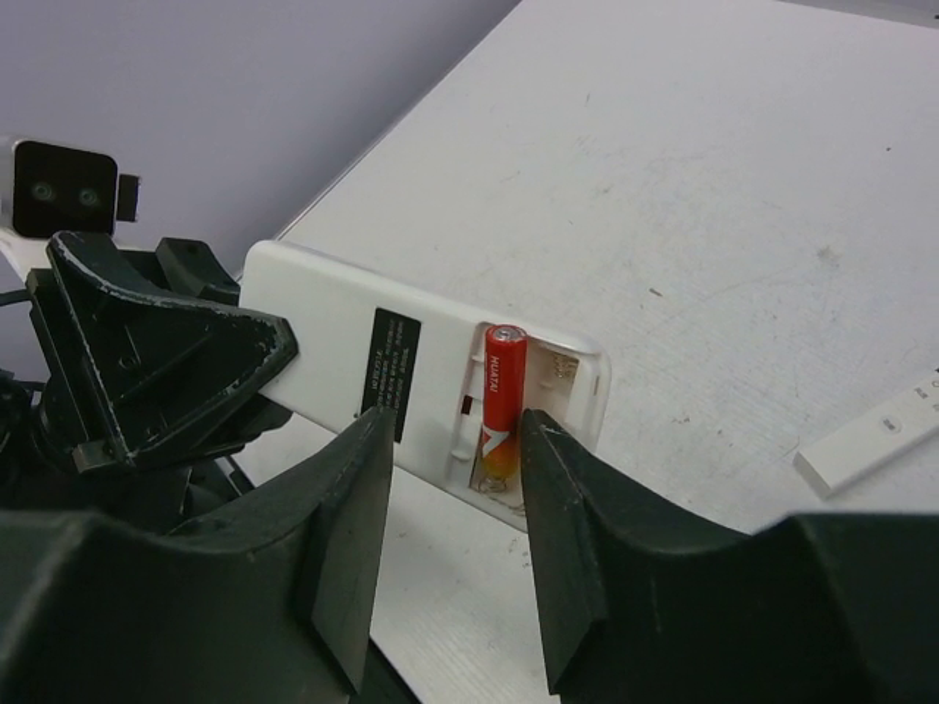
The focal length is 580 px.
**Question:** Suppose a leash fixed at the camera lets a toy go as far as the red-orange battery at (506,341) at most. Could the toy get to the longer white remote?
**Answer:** no

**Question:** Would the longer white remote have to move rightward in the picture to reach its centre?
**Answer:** no

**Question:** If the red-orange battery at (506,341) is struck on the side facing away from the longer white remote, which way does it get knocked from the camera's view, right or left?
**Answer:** right

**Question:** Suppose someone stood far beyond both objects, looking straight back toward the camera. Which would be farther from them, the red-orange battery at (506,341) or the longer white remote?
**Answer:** the red-orange battery

